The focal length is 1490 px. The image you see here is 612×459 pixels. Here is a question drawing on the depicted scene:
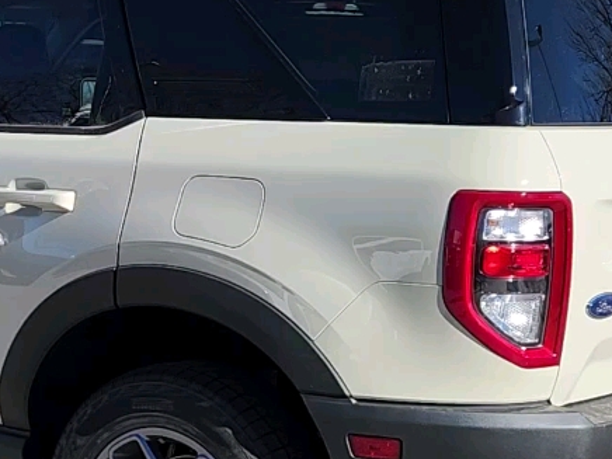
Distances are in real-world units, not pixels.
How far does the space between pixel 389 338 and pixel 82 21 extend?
1.28m

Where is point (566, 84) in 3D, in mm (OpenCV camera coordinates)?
(575, -319, 3428)

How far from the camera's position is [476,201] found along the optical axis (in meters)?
3.17

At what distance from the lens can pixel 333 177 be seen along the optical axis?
3314mm

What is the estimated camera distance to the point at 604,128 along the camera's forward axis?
11.4 feet

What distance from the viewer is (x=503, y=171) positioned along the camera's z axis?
10.5 feet

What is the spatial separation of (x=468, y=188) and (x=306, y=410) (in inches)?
25.4

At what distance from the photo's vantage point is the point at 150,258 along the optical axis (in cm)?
352

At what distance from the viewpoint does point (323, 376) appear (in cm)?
331

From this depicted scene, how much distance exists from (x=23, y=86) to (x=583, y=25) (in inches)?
57.4

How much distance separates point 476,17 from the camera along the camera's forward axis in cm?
334

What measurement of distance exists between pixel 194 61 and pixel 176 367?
75 centimetres

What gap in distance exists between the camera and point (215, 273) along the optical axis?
11.2ft

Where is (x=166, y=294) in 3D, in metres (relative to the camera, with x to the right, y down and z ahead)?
(-0.33, 0.15, 3.49)

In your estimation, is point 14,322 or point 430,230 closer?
point 430,230

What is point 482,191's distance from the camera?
317cm

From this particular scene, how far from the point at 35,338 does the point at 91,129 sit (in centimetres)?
55

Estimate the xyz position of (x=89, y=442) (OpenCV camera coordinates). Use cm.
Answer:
(-54, 53, 367)

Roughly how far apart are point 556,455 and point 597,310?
0.34m
